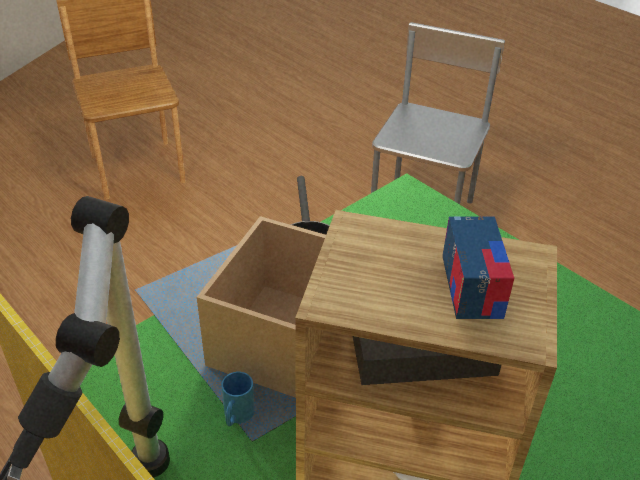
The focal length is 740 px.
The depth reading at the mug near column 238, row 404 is 1.55 m.
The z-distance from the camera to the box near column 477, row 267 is 0.97 m.
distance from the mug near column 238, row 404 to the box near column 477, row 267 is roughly 0.75 m
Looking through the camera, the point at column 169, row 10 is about 5.35 m away.
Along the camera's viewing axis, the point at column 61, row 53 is 4.81 m out.
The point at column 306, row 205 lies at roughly 2.00 m from the camera.
